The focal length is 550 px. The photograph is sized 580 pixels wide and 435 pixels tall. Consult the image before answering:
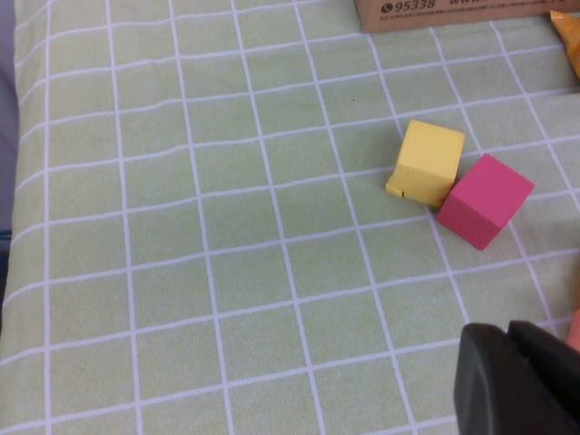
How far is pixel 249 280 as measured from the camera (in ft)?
1.114

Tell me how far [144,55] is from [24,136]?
107 millimetres

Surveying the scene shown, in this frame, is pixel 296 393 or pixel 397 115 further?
pixel 397 115

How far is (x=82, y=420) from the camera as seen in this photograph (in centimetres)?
30.3

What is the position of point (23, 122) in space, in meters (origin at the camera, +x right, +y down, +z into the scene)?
(-0.196, -0.076, 0.410)

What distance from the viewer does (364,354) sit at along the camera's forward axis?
1.045 ft

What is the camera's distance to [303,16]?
0.442 meters

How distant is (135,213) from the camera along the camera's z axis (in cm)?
36.1

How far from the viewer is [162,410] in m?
0.306

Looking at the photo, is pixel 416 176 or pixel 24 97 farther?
pixel 24 97

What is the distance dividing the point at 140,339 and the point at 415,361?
161mm

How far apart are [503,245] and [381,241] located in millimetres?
77

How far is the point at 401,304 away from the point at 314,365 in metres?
0.065

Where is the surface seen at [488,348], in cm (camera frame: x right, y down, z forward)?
(3.6, 2.2, 9.7)

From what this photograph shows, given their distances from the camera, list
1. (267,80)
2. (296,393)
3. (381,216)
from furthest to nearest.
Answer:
1. (267,80)
2. (381,216)
3. (296,393)

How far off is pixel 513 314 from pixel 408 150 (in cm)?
11.7

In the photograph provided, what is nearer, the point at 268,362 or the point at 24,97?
the point at 268,362

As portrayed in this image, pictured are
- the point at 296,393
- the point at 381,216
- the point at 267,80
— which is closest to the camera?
the point at 296,393

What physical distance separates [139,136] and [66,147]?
0.050 m

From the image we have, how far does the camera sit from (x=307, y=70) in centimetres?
41.7

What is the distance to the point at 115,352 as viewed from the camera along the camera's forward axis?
0.320m

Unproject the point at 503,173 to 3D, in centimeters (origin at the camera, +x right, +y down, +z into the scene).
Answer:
(13.0, -3.1, 33.0)

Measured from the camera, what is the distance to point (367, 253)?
1.139 feet
